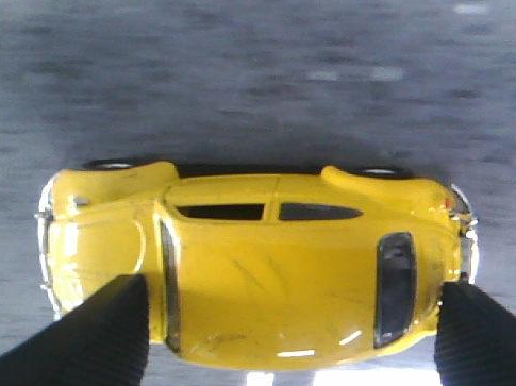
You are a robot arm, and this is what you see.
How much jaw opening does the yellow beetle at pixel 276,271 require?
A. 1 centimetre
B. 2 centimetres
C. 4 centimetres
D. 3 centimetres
C
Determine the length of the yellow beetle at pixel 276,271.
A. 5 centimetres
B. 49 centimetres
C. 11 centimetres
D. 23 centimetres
C
